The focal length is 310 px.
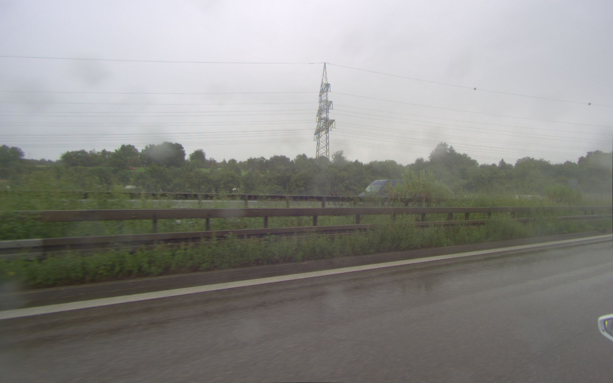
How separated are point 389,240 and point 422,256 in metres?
0.93

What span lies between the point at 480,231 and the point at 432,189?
2371 millimetres

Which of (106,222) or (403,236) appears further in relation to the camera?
(403,236)

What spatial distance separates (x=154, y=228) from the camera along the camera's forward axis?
19.6 feet

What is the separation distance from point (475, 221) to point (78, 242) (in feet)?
35.4

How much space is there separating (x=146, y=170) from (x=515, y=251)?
3252 inches

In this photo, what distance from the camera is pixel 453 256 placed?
9.79 metres

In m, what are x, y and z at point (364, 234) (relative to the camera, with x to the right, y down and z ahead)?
(1.37, 0.97, 7.80)

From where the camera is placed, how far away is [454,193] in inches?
523

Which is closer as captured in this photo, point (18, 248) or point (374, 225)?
point (18, 248)

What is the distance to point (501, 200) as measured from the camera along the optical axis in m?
13.8

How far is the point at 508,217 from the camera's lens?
36.6 ft

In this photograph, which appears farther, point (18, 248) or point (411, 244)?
point (411, 244)

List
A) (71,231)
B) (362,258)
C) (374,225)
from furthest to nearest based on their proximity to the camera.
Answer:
(374,225) → (362,258) → (71,231)

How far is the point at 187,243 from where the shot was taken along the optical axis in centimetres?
574

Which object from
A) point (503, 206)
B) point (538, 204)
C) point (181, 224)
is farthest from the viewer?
point (538, 204)

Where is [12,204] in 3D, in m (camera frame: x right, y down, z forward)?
(-5.08, 0.17, 5.39)

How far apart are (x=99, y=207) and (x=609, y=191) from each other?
3294 cm

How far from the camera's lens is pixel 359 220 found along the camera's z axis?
9122 millimetres

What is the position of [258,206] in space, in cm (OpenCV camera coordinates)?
(-129, 30, 799)

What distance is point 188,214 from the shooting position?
241 inches

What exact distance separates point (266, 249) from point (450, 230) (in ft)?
20.8

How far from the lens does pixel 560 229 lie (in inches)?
522
